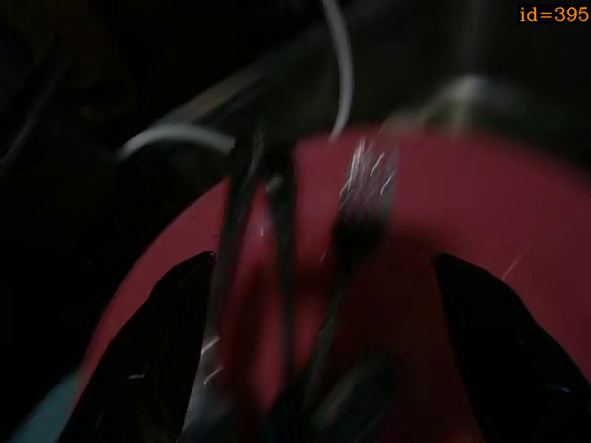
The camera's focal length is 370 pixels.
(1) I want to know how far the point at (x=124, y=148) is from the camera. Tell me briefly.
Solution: Estimated at 31 centimeters.
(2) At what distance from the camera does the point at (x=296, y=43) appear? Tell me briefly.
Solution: The point at (x=296, y=43) sits about 42 centimeters away.
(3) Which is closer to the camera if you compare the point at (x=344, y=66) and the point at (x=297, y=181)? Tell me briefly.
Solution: Closer: the point at (x=297, y=181)
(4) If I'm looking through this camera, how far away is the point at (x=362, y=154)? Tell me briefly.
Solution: About 18 centimeters.
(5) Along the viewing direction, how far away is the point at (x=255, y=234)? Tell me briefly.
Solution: Looks like 18 centimeters.
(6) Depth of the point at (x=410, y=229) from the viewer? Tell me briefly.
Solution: The depth is 16 centimeters.
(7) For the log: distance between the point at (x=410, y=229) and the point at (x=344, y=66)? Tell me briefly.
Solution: Around 35 centimeters.
